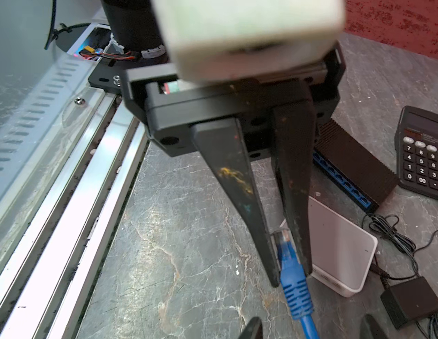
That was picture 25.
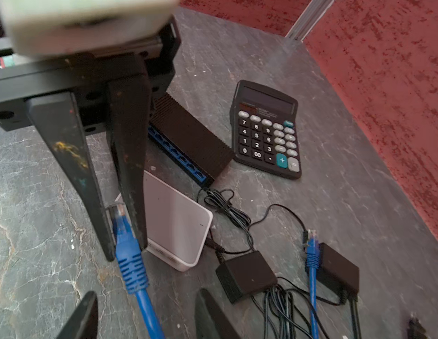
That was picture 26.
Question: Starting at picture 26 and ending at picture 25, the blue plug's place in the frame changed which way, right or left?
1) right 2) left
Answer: 1) right

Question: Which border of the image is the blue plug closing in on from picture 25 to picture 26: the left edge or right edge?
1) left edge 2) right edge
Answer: 1) left edge

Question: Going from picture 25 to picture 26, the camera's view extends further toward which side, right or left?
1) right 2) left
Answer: 1) right

